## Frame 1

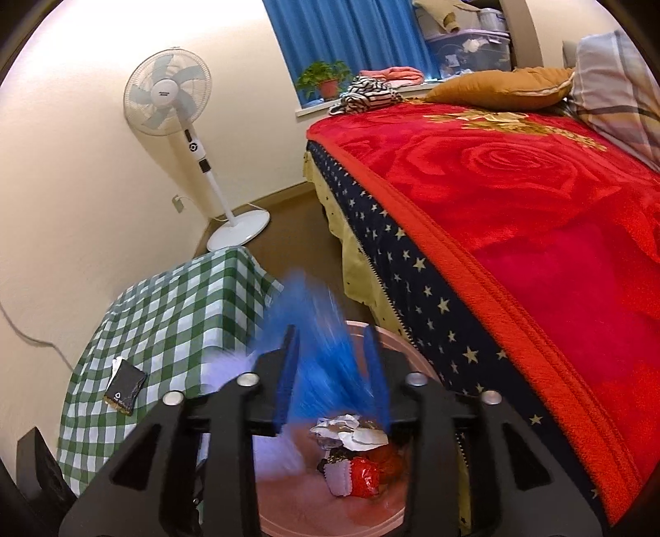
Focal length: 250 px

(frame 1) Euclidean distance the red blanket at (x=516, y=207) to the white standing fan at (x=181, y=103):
128.0 centimetres.
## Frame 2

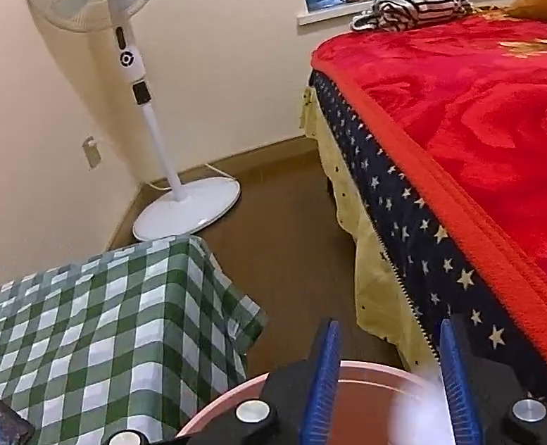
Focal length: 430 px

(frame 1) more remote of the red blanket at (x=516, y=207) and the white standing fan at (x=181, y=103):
The white standing fan.
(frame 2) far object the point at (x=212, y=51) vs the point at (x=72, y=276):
The point at (x=212, y=51).
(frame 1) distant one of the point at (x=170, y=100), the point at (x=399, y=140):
The point at (x=170, y=100).
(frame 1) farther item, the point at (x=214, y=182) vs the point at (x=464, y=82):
The point at (x=214, y=182).
